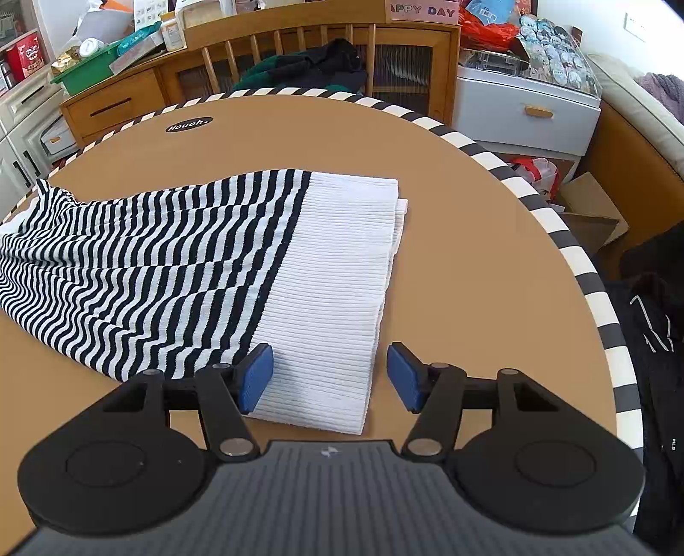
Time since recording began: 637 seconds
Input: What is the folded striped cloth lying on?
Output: The round table
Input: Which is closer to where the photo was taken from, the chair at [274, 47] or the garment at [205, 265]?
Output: the garment
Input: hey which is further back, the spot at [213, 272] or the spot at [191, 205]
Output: the spot at [191, 205]
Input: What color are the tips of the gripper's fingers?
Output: The tips of the gripper's fingers are blue.
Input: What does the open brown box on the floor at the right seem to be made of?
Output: Cardboard
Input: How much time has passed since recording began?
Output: 637 seconds have passed since recording began.
